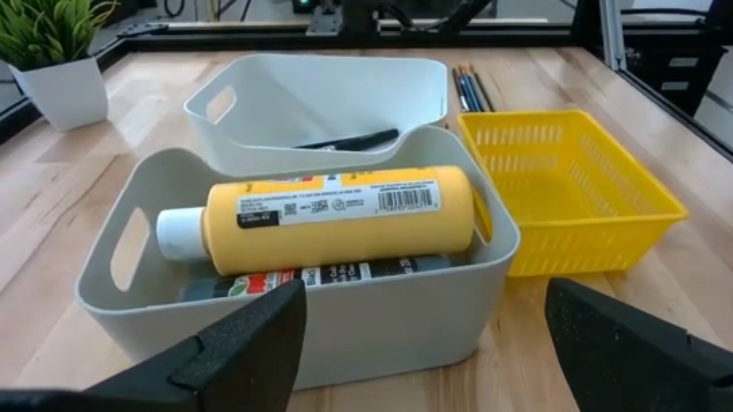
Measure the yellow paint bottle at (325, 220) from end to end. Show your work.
Physical size: about 16.5 cm
Endpoints: (156, 235), (471, 208)
Size in the image = sqrt((471 - 156)^2 + (235 - 208)^2) = 316 px
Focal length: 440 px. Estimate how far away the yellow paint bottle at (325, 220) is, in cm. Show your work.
Distance from the camera = focal length * physical size / size in the image = 440 * 16.5 / 316 = 23.0 cm
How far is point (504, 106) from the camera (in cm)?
52.3
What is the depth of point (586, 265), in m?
0.286
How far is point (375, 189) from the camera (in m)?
0.227
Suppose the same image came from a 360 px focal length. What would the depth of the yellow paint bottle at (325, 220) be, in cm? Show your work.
Distance from the camera = focal length * physical size / size in the image = 360 * 16.5 / 316 = 18.8 cm
